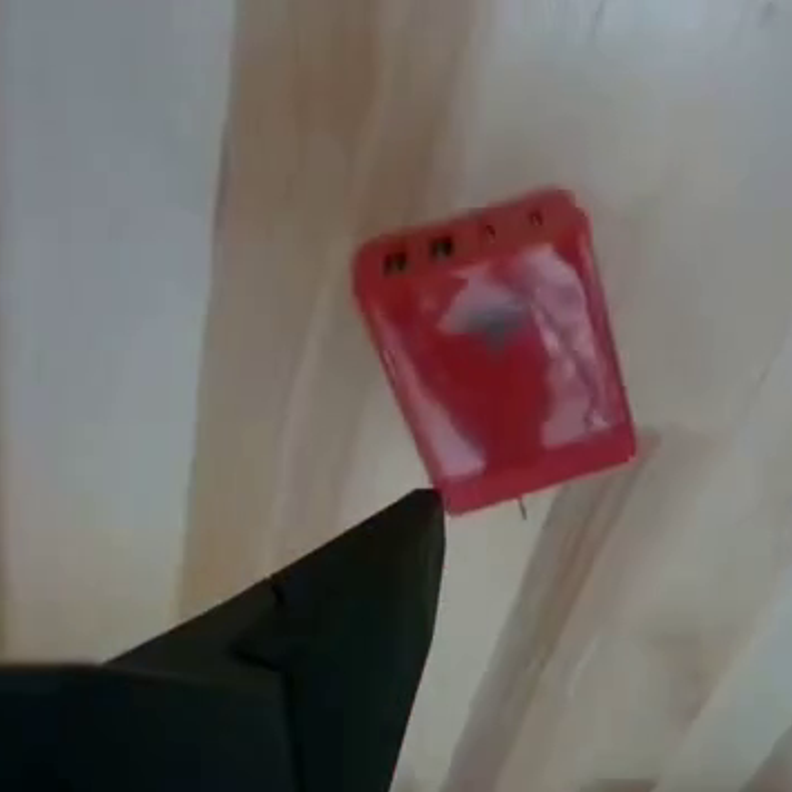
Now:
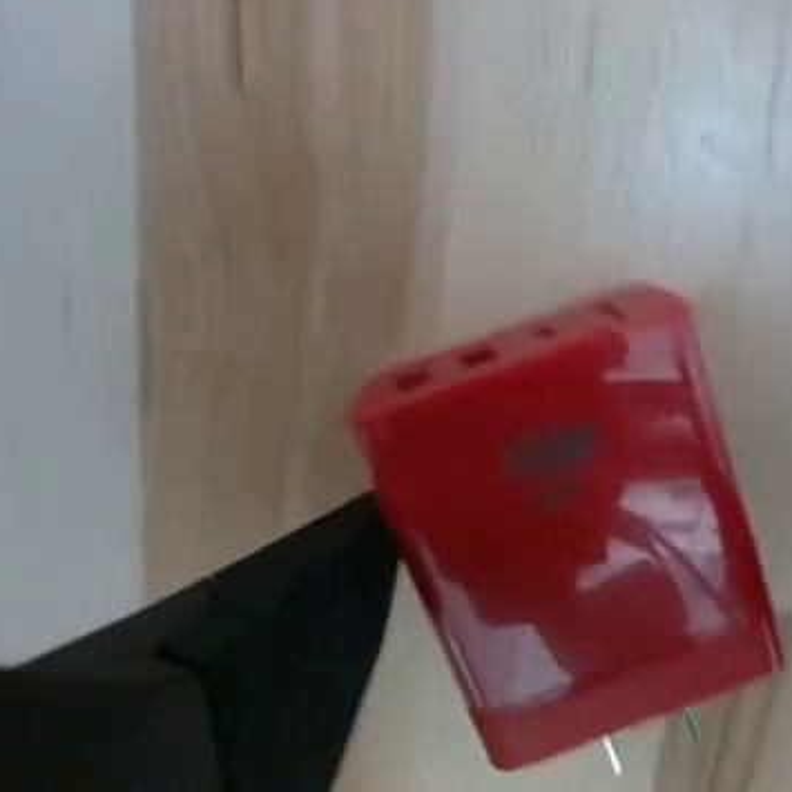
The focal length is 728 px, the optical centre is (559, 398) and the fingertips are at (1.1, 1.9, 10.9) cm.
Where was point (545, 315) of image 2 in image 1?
[499, 208]
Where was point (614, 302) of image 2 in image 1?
[542, 210]
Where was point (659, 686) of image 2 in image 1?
[554, 468]
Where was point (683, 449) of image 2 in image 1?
[578, 327]
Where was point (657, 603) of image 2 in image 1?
[553, 421]
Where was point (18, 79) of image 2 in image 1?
out of view
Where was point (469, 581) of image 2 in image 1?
[439, 396]
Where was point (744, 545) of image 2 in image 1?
[616, 386]
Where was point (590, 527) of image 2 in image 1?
[514, 375]
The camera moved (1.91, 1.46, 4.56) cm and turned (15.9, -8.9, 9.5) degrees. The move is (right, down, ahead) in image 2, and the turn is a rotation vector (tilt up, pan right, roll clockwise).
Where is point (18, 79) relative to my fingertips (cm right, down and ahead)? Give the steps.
In image 1: out of view, so can't triangulate
Depth: about 9.6 cm
Right of the camera = (x - centre x) * depth / focal length = (18 - 559) * 9.6 / 728 = -7.1 cm
Down from the camera = (y - centre y) * depth / focal length = (79 - 398) * 9.6 / 728 = -4.2 cm
From the fingertips = (right, down, depth) - fingertips = (-7.1, -4.2, 9.6) - (1.1, 1.9, 10.9) = (-8.2, -6.1, -1.3) cm
Between the fingers? no
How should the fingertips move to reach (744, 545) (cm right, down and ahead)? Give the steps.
In image 1: (616, 386)
Lens distortion: small
Corrected for the turn = (616, 386) rotated by (-15.9, 8.9, -9.5) degrees = (751, 574)
Parallax in y = 574 - 545 = 29 px
Pixels from centre = 574 - 398 = 176 px
Depth = (focal length * move down - pixels from centre * move ahead) / parallax = (728 * 1.46 - 176 * 4.56) / 29 = (1062.88 - 802.56) / 29 = 260.32 / 29 = 9.0 cm
Right of the camera = (x - centre x) * depth / focal length = (744 - 559) * 9.0 / 728 = 2.3 cm
Down from the camera = (y - centre y) * depth / focal length = (545 - 398) * 9.0 / 728 = 1.8 cm
From the fingertips = (right, down, depth) - fingertips = (2.3, 1.8, 9.0) - (1.1, 1.9, 10.9) = (1.2, -0.1, -1.9) cm
Between the fingers? yes
